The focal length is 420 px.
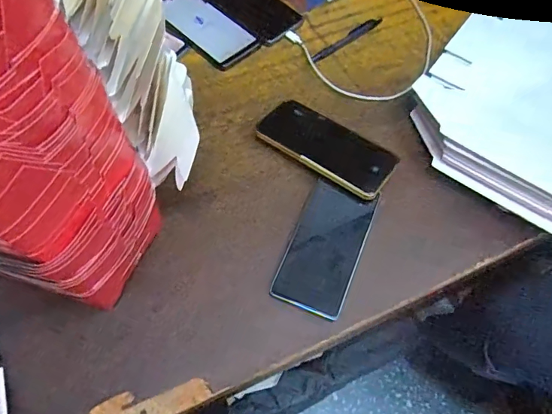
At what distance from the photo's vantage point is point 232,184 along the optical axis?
0.497m

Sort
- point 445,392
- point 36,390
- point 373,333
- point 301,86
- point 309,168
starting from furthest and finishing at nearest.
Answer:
point 445,392, point 373,333, point 301,86, point 309,168, point 36,390

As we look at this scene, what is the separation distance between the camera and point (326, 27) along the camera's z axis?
63.9cm

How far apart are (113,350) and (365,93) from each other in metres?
0.444

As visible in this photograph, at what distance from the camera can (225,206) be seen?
0.486 m

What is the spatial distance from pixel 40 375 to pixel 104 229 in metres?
0.178

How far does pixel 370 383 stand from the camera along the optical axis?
3.686 ft

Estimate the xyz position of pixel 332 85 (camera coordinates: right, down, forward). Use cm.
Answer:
(7.8, -16.8, 58.5)

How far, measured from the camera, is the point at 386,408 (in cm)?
111.3

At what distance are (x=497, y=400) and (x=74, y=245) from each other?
3.771ft

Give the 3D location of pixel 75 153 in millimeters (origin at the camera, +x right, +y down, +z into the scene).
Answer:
(-129, -34, 271)

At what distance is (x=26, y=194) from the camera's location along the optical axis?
0.817 feet

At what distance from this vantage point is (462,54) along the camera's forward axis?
588mm

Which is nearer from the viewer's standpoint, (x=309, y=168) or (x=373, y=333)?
(x=309, y=168)

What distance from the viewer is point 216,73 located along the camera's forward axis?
58.6 centimetres

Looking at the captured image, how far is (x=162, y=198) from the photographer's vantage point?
474 mm

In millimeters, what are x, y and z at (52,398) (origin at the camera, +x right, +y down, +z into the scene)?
(-210, 179, 395)

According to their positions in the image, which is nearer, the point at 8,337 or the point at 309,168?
the point at 8,337

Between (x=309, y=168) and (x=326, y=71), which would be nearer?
(x=309, y=168)

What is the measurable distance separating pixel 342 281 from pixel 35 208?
0.291 m

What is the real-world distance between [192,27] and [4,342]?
0.466 metres

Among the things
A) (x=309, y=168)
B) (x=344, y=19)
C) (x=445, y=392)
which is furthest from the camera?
(x=445, y=392)

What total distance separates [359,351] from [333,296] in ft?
2.100
